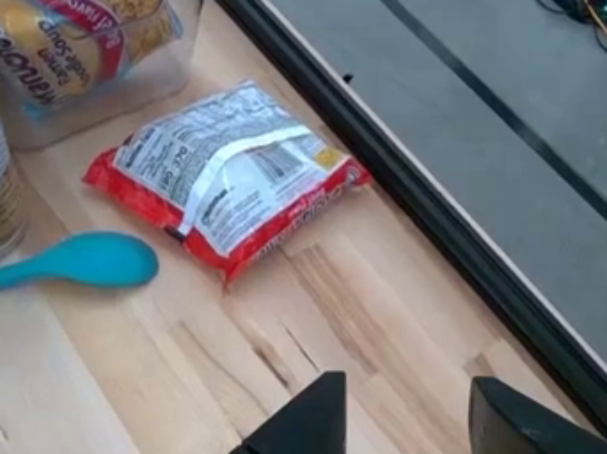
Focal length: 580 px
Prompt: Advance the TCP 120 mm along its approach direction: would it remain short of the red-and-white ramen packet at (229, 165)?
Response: yep

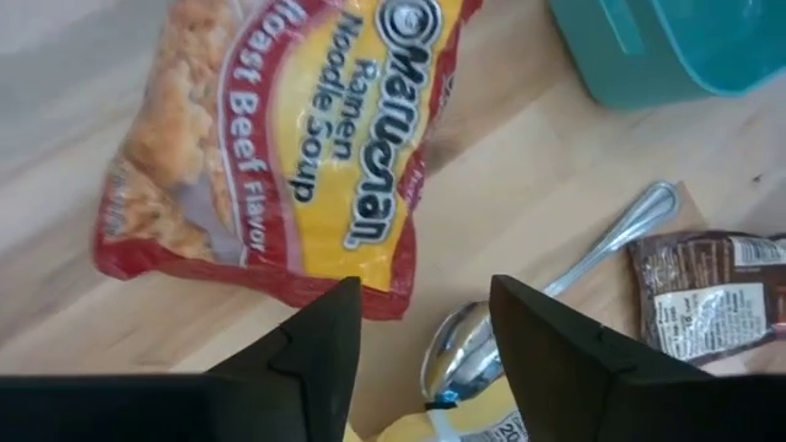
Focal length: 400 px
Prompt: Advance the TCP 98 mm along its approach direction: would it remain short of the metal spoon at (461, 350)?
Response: nope

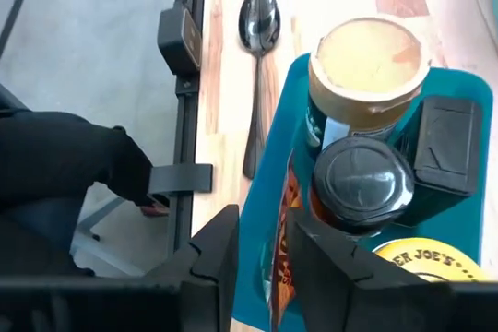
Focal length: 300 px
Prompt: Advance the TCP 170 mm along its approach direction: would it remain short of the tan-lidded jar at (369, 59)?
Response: nope

